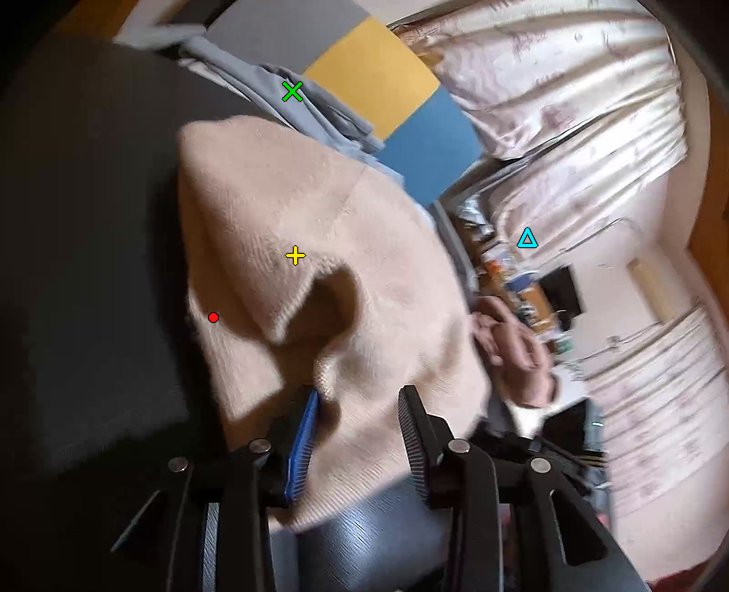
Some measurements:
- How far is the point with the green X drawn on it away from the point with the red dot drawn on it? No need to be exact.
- 75 cm
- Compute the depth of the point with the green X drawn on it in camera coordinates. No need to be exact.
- 55 cm
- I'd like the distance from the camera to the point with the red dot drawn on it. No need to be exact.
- 12 cm
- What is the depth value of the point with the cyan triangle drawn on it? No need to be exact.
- 156 cm
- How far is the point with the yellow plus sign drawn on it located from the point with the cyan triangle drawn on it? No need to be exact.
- 191 cm
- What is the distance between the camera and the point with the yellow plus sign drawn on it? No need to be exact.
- 11 cm
